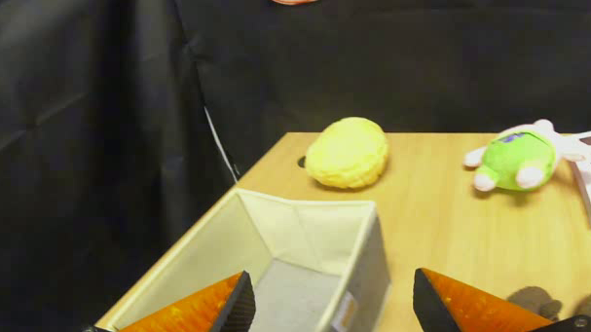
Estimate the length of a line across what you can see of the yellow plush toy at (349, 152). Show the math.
Real size ≈ 15.0 cm
Endpoints: (307, 152), (387, 152)
Apparent size = 387 - 307 = 80 px
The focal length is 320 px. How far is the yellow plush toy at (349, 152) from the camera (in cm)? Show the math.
Depth = focal length · real size / apparent size = 320 · 15.0 / 80 = 60.0 cm
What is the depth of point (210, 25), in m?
0.909
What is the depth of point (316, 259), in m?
0.385
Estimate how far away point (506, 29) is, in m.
0.586
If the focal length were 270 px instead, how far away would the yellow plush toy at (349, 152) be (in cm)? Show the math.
Depth = focal length · real size / apparent size = 270 · 15.0 / 80 = 50.6 cm
